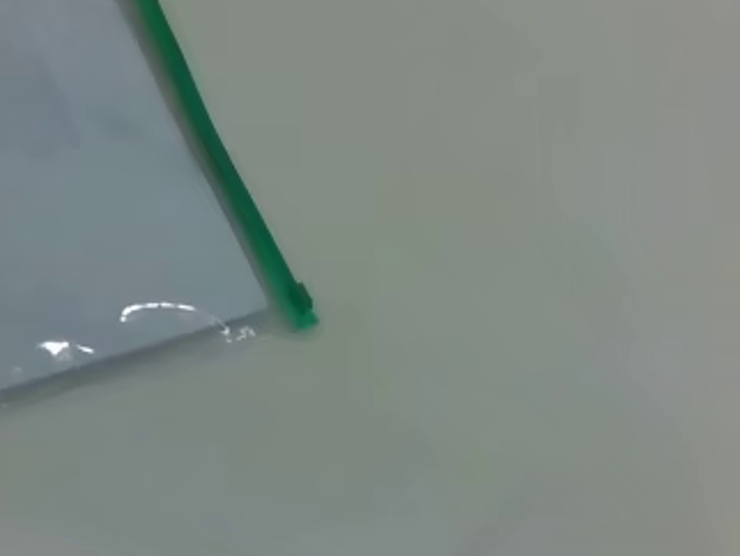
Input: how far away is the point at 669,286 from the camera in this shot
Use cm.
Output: 59.5 cm
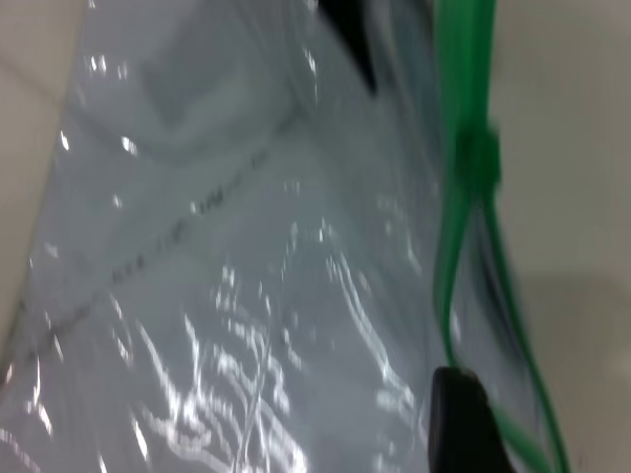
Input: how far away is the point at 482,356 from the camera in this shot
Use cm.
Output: 25.2 cm
